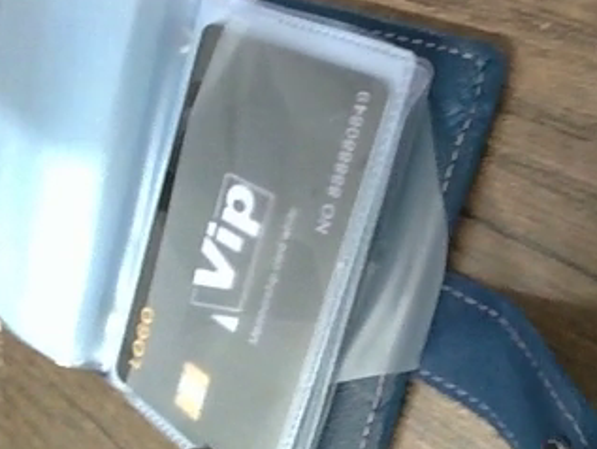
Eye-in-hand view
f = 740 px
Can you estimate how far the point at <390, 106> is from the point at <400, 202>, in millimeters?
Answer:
It's about 17 millimeters.
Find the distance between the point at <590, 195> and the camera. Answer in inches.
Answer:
Looks like 4.7 inches.
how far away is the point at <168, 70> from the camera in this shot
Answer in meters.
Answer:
0.165 meters or so.
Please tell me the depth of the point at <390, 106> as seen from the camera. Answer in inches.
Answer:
5.0 inches or so.
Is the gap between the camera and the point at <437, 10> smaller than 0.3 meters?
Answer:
yep
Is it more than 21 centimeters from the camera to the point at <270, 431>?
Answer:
nope
